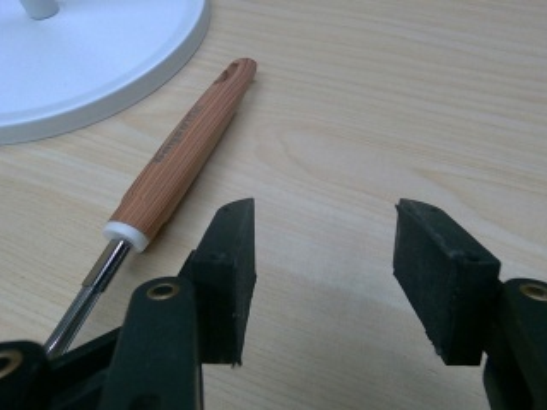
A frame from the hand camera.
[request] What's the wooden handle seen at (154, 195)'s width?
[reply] About 1.9 centimeters.
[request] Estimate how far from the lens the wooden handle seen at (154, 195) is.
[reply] About 15.0 centimeters.
